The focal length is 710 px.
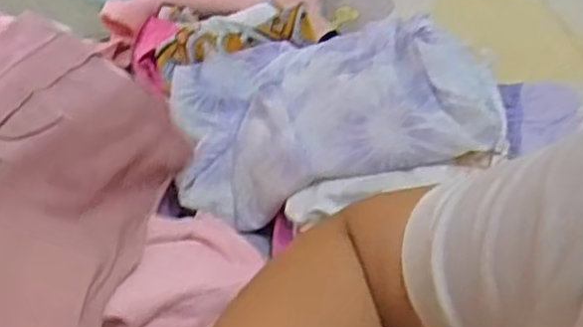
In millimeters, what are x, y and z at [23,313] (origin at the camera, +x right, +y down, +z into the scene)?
(-196, 111, 499)

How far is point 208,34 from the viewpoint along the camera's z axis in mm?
843

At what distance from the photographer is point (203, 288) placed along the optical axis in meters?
0.589

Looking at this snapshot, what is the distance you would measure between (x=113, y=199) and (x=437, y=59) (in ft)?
1.047

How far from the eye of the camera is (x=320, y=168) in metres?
0.629

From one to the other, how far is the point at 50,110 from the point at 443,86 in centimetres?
38.0

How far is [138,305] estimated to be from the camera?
1.883 feet

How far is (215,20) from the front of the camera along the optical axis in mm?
856

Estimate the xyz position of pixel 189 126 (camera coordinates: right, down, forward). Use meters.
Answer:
(-0.110, -0.039, 0.750)

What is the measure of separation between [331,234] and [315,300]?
37mm

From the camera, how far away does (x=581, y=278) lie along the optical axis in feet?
0.819

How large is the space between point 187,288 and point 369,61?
0.277 metres

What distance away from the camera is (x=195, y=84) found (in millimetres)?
772

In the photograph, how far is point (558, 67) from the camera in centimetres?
112.4

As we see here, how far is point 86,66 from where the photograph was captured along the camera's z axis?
748 millimetres

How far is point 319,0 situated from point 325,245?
880mm

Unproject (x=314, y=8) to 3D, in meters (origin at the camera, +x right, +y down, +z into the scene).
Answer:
(0.033, -0.256, 1.199)
